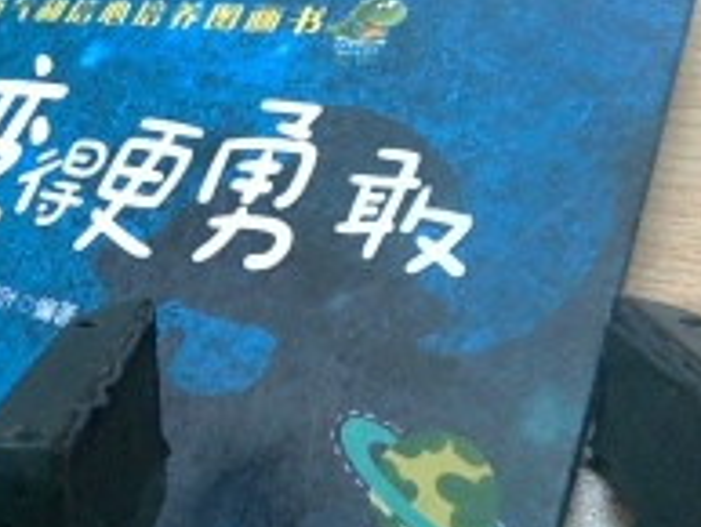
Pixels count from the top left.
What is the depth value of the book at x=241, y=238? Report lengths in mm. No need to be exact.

128 mm

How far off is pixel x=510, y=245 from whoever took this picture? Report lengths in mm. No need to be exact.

106 mm

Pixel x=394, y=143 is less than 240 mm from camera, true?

Yes

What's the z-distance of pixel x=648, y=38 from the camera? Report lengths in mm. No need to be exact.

130 mm

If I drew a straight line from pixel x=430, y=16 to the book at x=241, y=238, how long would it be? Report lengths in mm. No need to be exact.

53 mm

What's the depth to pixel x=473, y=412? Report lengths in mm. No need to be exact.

92 mm

